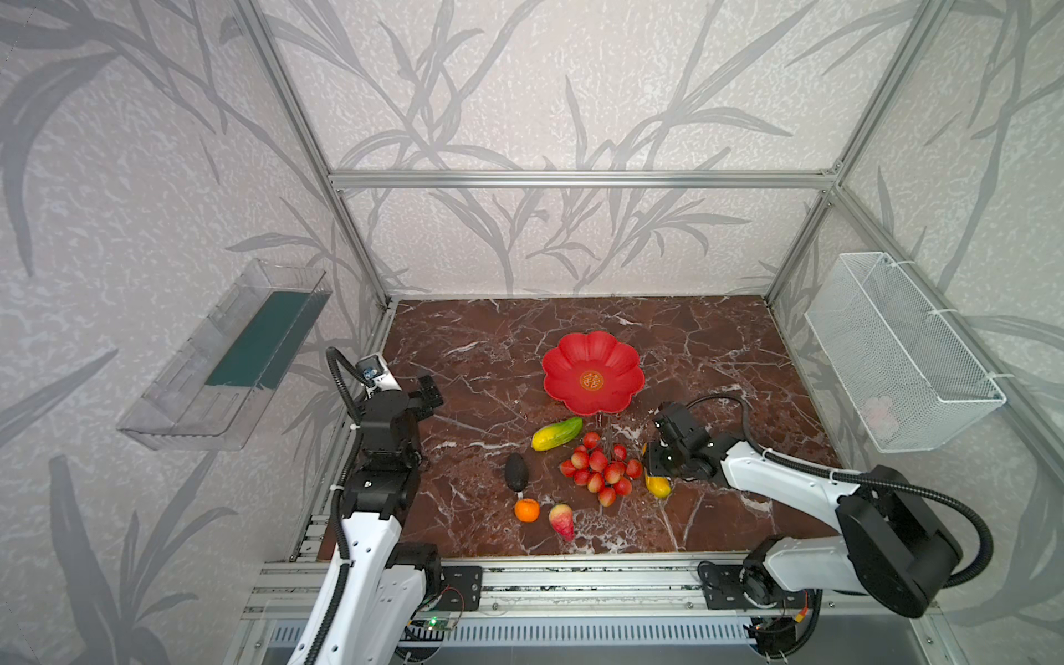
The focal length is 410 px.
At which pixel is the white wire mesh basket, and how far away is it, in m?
(894, 389), 0.802 m
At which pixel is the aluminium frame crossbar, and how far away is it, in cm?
(787, 179), 97.0 cm
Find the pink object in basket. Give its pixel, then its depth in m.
(878, 415), 0.760 m
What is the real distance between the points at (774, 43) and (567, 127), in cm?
42.1
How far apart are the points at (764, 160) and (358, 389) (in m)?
1.156
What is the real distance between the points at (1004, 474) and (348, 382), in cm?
134.6
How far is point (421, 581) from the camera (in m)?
0.636
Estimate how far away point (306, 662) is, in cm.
40.3
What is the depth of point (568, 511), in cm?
81.5
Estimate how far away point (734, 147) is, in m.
0.938
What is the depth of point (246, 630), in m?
0.720
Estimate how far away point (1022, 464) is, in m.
0.611
